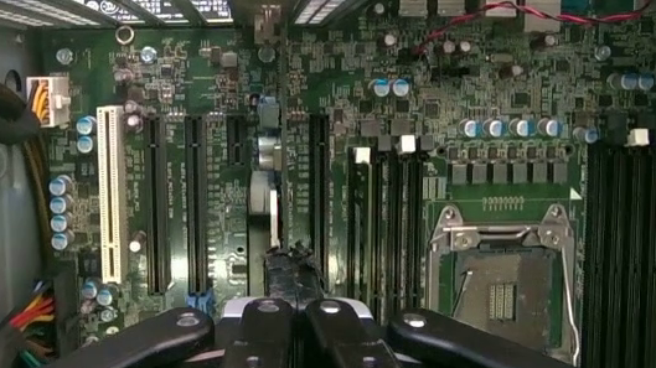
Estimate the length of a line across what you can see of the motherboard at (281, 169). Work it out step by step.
Actual size ≈ 27.9 cm
Opposite edges: (52, 159), (602, 183)
Apparent size = √((602 − 52)² + (183 − 159)²) = 551 px
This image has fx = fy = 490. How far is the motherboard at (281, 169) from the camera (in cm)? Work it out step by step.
Depth = focal length × actual size / apparent size = 490 × 27.9 / 551 = 24.8 cm
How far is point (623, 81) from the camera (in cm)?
23.9
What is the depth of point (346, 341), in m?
0.091
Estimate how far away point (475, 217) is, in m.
0.249
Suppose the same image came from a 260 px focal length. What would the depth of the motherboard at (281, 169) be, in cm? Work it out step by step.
Depth = focal length × actual size / apparent size = 260 × 27.9 / 551 = 13.2 cm
